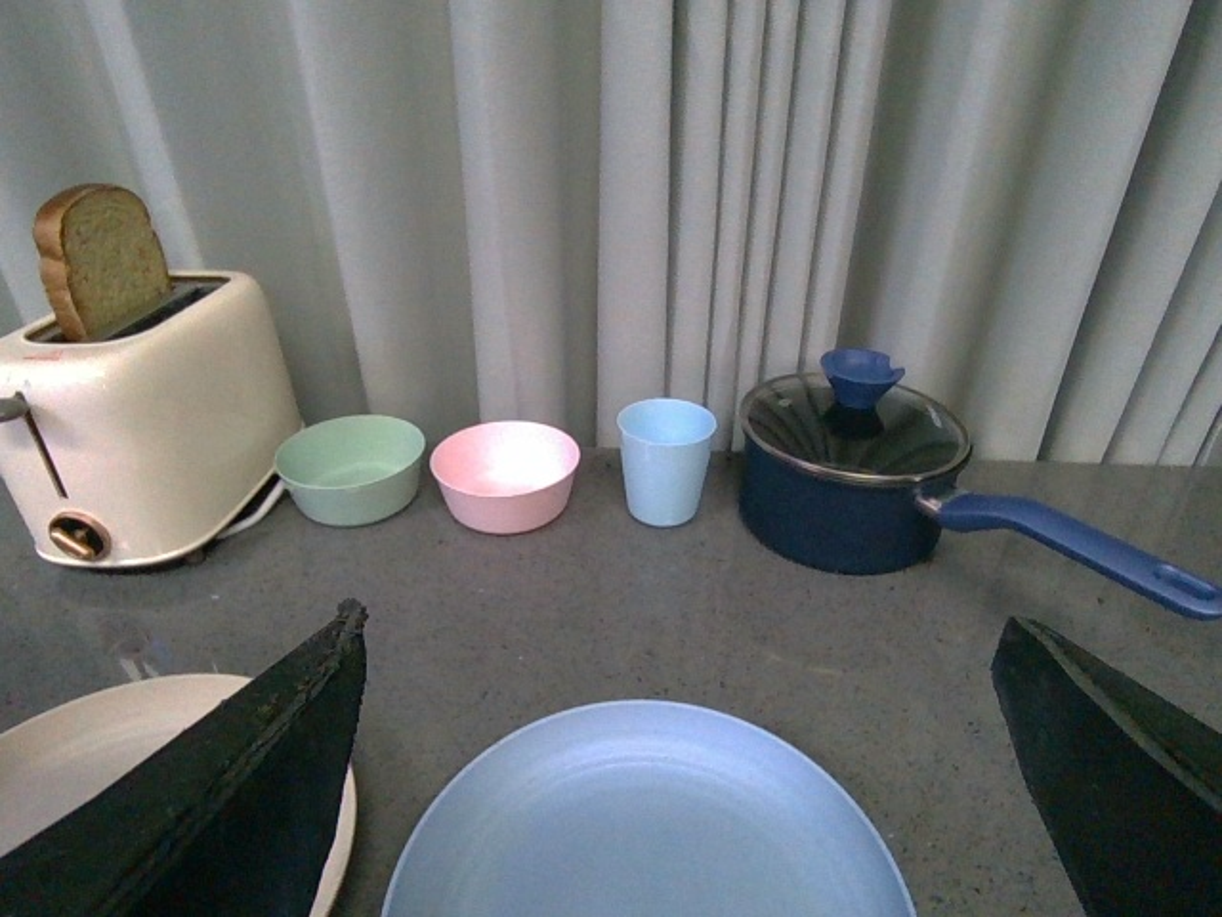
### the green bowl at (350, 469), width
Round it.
Probably around 11 cm.

